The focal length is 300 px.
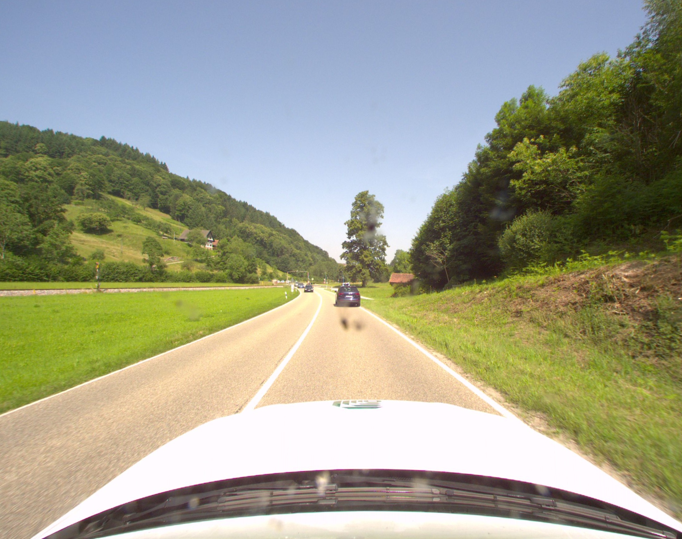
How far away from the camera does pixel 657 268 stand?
21.4 ft

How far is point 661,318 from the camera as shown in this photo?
5331mm

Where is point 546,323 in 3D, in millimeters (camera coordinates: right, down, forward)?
(5240, 1369, 7391)

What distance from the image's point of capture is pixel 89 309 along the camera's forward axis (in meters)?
25.0

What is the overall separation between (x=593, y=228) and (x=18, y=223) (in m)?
95.4

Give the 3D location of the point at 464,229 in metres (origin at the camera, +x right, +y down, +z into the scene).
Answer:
(10.75, -3.41, 25.86)

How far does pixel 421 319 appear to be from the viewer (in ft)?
37.7

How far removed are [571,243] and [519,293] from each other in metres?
5.80

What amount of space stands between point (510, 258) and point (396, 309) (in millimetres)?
7136

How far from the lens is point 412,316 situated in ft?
42.5

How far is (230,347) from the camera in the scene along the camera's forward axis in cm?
777

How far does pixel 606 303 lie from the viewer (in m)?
6.67

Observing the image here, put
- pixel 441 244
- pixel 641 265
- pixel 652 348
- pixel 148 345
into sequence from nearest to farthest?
1. pixel 652 348
2. pixel 641 265
3. pixel 148 345
4. pixel 441 244

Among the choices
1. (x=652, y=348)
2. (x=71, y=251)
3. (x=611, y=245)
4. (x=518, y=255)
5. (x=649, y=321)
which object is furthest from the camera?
(x=71, y=251)

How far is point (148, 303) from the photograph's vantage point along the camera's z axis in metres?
33.6

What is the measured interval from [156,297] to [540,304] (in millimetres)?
46546

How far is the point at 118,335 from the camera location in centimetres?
1377

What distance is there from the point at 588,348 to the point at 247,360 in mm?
6956

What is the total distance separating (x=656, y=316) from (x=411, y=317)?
778 centimetres

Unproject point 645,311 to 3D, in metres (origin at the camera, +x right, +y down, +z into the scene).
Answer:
(6.15, 0.83, 5.79)

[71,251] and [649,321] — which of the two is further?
[71,251]

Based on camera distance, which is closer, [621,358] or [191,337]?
[621,358]

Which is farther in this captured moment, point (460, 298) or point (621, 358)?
point (460, 298)
